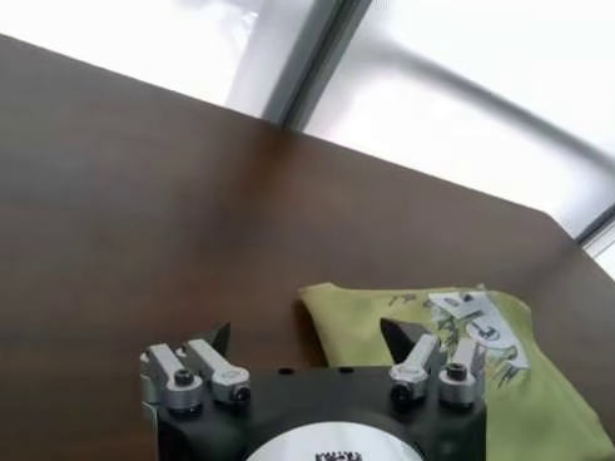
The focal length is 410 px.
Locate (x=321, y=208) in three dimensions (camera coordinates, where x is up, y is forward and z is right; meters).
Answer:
(0.027, 0.511, 0.016)

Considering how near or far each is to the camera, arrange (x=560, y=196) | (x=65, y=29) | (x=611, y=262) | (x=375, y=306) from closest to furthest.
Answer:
1. (x=375, y=306)
2. (x=65, y=29)
3. (x=560, y=196)
4. (x=611, y=262)

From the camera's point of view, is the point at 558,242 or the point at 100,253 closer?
the point at 100,253

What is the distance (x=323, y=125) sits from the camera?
884 millimetres

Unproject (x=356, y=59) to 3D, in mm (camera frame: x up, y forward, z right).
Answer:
(331, 800, 93)

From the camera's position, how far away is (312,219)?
0.483 m

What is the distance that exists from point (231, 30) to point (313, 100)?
207 millimetres

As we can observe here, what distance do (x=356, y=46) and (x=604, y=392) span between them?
66.6 centimetres

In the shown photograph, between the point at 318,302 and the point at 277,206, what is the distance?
0.145m

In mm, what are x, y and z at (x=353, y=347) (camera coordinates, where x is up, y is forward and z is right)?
(-95, 337, 37)

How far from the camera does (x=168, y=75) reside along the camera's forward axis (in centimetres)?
69.2

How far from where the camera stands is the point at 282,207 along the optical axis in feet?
1.544

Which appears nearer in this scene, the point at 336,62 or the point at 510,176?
the point at 336,62

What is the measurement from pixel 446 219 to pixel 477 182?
0.561 m

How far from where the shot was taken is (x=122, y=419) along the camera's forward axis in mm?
233

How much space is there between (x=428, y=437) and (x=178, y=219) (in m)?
0.297

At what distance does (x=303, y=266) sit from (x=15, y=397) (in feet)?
0.846

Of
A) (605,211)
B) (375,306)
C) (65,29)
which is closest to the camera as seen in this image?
(375,306)

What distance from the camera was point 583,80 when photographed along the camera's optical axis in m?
1.000

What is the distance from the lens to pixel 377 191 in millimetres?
622

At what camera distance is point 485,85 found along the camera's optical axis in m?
0.934

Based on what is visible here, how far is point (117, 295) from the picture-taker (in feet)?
0.948

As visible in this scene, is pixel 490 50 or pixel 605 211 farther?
pixel 605 211
